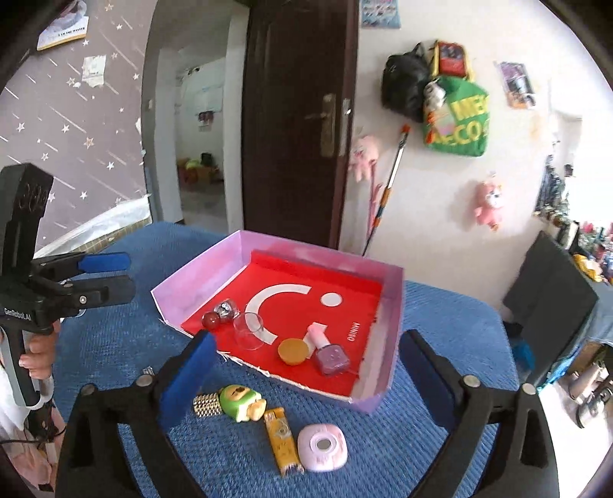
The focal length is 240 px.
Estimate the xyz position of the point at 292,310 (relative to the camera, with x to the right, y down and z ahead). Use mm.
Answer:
(-23, 70, 363)

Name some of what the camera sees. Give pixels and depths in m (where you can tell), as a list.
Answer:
- nail polish bottle (330, 354): 0.271 m
- clear cup (249, 330)
- pink case (323, 447): 0.170 m
- green toy (240, 402): 0.198 m
- pink tray (391, 307)
- blue cloth (441, 307): 0.380 m

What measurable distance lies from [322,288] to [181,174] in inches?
182.37

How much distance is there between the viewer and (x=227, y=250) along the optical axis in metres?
0.421

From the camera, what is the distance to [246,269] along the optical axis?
0.448 meters

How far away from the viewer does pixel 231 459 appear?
168 mm

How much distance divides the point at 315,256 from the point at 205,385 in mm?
269

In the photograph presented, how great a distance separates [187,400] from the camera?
0.241 feet

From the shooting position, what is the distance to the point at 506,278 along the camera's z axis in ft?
3.499

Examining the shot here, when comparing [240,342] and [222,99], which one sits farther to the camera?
[222,99]

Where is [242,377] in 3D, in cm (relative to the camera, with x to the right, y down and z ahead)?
(-7.9, 13.7, 25.8)

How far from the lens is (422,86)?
69.5 cm

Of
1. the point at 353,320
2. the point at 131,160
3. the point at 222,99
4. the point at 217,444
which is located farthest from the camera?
the point at 222,99

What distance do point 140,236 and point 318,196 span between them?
73.0 centimetres

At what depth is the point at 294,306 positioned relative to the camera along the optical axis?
0.371m

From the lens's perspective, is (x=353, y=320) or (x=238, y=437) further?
(x=353, y=320)

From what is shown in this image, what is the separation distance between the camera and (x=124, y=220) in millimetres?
661

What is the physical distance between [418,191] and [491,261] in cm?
61.7
